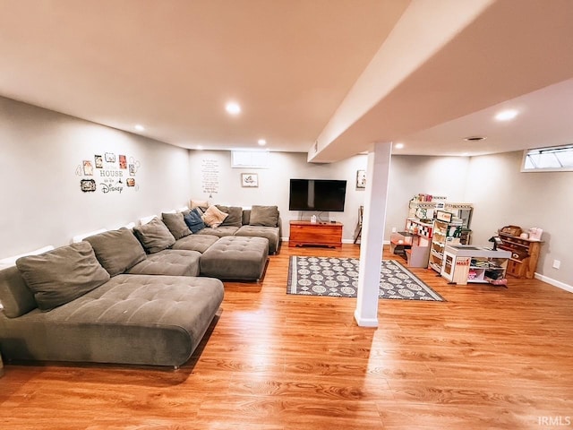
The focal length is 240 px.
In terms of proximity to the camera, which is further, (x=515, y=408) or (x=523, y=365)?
(x=523, y=365)

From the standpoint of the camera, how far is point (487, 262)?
3768mm

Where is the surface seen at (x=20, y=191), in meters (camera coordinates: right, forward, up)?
(-2.49, 2.21, 0.22)

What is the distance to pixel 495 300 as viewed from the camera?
3236mm

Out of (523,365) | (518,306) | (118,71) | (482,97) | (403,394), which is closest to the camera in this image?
(482,97)

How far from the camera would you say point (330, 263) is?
438 centimetres

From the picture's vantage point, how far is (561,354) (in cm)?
223

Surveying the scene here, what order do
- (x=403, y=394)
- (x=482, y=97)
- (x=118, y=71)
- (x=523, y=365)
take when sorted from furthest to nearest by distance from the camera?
(x=523, y=365), (x=403, y=394), (x=118, y=71), (x=482, y=97)

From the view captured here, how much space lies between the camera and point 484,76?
0.83 meters

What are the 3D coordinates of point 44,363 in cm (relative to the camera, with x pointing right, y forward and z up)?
(-195, 190, -119)

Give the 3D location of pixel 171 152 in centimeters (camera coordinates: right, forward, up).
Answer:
(-242, 496, 131)

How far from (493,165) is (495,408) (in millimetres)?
4860

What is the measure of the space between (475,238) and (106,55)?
6.58 meters

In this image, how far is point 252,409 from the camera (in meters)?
1.60

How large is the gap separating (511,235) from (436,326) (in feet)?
9.76

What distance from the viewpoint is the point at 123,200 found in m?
3.58

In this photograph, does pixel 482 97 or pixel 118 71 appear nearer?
pixel 482 97

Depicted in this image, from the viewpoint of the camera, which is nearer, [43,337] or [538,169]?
[43,337]

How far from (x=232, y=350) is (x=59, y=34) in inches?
93.7

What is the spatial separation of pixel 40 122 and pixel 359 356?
3.83 meters

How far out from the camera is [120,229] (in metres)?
2.98

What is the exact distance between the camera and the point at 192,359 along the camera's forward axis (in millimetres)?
2020

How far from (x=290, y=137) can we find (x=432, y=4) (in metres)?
3.07
